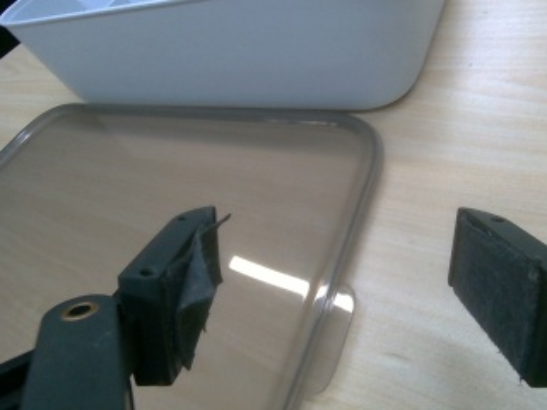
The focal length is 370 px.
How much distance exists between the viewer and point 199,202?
0.703 ft

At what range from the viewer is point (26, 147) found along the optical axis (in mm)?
324

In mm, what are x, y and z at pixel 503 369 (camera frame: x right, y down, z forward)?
(78, 56, 119)

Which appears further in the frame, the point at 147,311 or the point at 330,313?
the point at 330,313

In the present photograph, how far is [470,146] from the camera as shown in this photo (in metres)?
0.17

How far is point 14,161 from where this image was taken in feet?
1.04

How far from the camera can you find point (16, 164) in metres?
0.31

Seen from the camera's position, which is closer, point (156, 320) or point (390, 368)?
point (156, 320)

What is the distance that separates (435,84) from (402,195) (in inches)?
2.98

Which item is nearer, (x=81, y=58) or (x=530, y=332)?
(x=530, y=332)

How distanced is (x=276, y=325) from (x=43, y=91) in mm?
350

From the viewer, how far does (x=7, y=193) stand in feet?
0.96

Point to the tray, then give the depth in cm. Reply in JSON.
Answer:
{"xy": [238, 58], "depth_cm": 22.2}

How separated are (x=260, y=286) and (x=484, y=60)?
171mm

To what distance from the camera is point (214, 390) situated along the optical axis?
0.15 metres

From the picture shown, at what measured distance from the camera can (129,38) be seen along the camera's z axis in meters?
0.24

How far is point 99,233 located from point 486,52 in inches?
9.75

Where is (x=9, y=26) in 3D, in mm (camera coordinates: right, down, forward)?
(-183, -125, 271)
